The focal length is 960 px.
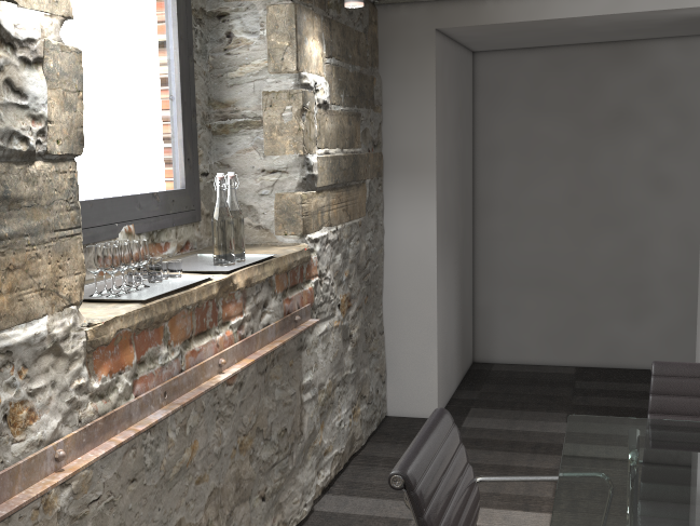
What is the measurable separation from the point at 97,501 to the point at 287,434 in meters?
1.36

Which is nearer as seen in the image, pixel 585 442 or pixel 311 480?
pixel 585 442

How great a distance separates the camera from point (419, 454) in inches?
76.2

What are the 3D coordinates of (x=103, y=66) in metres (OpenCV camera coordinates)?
(-0.78, -0.62, 3.00)

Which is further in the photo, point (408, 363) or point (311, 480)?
point (408, 363)

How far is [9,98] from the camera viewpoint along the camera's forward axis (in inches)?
73.4

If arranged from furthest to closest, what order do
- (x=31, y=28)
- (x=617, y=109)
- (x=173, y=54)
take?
(x=617, y=109)
(x=173, y=54)
(x=31, y=28)

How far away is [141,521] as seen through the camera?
242cm

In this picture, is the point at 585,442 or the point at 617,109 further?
the point at 617,109

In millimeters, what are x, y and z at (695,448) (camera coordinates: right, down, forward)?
(829, 447, 2326)

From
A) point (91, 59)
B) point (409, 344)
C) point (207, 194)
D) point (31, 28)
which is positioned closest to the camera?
point (31, 28)

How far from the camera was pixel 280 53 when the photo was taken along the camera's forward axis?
3.65 metres

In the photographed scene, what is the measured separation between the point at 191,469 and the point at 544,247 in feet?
12.9

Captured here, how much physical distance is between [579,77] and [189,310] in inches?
159

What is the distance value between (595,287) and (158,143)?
361 cm

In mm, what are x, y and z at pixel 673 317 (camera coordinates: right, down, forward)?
(2011, 339, 6049)

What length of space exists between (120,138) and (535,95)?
3605 millimetres

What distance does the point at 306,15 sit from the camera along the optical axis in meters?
3.74

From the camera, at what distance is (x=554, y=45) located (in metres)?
6.04

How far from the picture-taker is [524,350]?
631 cm

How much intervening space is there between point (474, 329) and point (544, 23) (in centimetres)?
223

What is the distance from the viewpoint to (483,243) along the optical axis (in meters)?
6.29

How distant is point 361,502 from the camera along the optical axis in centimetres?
390
